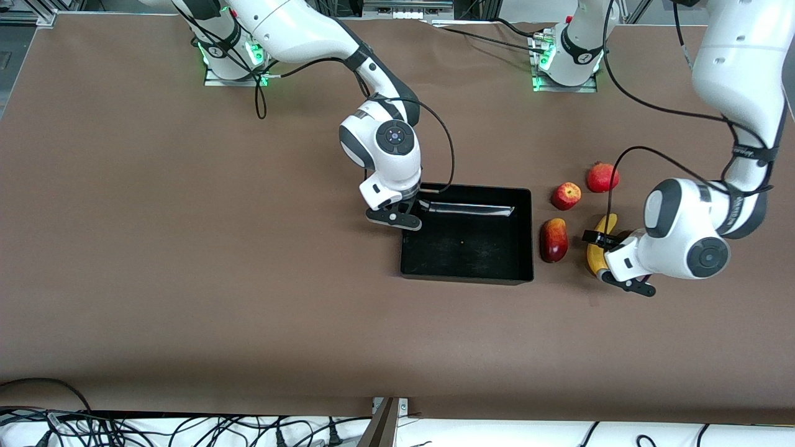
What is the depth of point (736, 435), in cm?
95.4
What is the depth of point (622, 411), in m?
0.961
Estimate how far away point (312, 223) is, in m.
1.118
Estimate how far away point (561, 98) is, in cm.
123.6
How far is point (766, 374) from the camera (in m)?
0.988
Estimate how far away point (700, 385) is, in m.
0.979
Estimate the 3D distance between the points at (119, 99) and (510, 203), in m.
1.220
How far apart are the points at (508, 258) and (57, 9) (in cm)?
167.7
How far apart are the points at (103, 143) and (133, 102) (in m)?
0.153
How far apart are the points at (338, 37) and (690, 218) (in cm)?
68.1
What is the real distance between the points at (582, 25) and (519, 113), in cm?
27.5
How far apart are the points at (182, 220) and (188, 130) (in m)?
0.287
